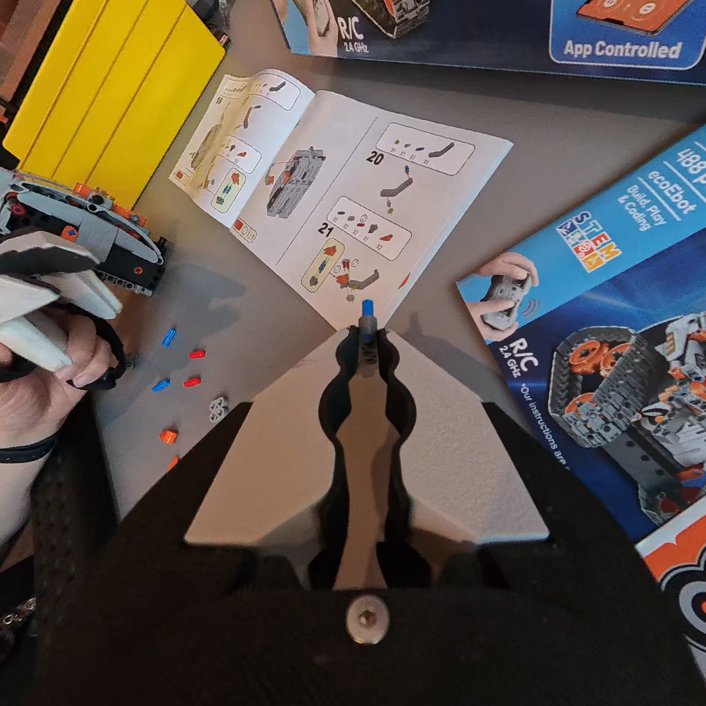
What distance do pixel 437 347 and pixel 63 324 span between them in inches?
9.88

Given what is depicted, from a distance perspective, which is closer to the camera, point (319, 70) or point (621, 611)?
point (621, 611)

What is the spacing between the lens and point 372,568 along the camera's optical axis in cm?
16.1

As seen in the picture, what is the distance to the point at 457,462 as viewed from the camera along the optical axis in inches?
3.01

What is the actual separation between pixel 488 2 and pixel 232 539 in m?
0.210

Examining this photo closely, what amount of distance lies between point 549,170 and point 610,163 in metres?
0.024

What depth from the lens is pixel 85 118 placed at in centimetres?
39.8

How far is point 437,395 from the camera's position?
0.096 meters

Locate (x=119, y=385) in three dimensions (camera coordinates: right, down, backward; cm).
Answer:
(-22.3, 3.2, -36.6)

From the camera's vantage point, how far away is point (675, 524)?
4.08 inches

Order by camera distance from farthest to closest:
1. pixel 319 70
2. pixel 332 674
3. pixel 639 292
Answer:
pixel 319 70 > pixel 639 292 > pixel 332 674

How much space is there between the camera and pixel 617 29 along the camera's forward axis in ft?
0.404

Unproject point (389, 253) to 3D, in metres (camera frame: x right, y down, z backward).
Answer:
(0.021, -0.055, -0.203)

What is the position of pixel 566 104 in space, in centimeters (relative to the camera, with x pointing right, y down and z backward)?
(9.8, -11.4, -16.6)

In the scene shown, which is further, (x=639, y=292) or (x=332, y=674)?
(x=639, y=292)

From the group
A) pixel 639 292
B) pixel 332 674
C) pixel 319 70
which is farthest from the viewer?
pixel 319 70

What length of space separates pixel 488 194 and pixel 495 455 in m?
0.146

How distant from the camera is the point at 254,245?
0.273 m

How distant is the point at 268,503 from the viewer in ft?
0.231

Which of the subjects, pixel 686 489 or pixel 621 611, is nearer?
pixel 621 611

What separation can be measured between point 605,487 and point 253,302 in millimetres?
234

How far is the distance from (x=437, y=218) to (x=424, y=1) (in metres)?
0.095

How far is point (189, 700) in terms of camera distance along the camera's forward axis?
43mm
